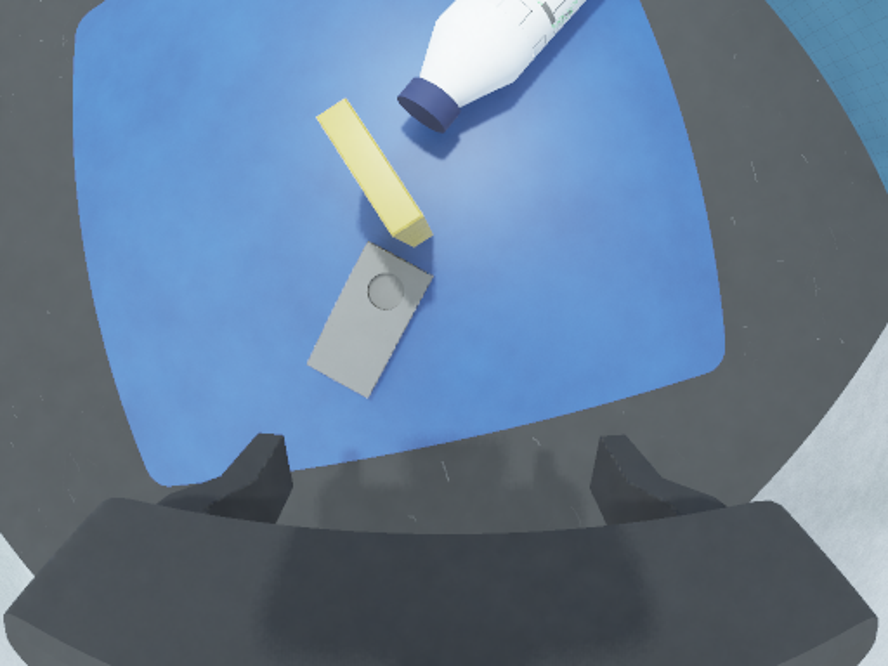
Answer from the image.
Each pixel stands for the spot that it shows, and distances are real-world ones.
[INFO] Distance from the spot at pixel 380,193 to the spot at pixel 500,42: 10.5 centimeters
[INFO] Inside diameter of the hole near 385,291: 2.0 centimeters
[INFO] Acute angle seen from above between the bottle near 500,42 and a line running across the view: 53 degrees
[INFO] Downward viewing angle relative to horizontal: 81 degrees
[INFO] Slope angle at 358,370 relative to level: 0 degrees
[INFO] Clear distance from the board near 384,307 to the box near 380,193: 0.8 centimeters
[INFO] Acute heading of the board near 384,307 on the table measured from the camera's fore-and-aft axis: 25 degrees
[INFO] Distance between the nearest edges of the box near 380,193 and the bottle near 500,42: 2.6 centimeters
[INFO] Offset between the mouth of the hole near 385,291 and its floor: 0.5 centimeters
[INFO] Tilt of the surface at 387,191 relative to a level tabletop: 0 degrees
